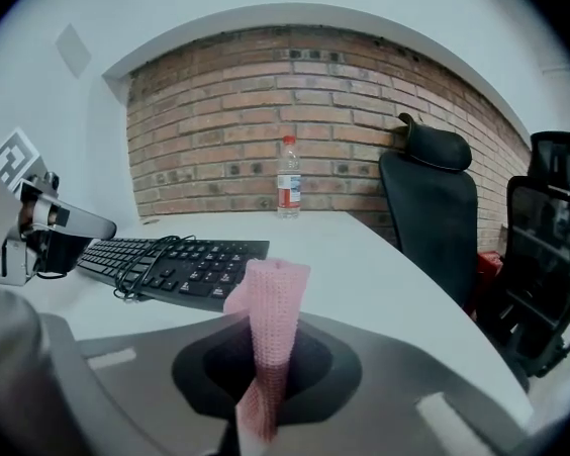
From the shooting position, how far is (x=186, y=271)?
15.7 centimetres

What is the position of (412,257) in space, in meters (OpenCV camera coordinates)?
(0.331, 0.072, 0.330)

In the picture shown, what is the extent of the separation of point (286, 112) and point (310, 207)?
0.329 m

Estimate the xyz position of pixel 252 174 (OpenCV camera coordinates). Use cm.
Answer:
(-11.0, -18.3, 49.8)

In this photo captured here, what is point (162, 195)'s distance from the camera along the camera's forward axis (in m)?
0.512

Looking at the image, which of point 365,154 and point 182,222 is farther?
point 365,154

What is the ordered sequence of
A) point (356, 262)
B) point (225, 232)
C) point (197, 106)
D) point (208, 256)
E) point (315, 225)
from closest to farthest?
point (208, 256)
point (356, 262)
point (225, 232)
point (315, 225)
point (197, 106)

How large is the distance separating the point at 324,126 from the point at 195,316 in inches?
22.66

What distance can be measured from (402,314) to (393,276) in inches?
2.71

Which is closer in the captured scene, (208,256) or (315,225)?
(208,256)

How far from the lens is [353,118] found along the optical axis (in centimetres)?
43.6

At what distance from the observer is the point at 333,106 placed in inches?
16.75

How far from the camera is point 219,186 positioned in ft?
1.669

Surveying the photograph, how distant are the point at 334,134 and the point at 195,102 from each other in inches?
19.58

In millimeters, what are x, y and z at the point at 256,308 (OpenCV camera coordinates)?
(-15, 42, 72)

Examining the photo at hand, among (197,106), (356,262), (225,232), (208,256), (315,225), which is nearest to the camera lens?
(208,256)

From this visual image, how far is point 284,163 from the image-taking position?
0.384 metres

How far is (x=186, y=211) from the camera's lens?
53.6 cm

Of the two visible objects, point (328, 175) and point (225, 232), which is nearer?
point (225, 232)

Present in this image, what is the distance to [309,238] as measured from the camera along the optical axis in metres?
0.307

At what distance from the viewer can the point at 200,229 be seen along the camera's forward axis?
1.212 feet

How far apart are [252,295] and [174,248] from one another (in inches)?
8.05

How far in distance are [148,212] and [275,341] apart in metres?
0.771
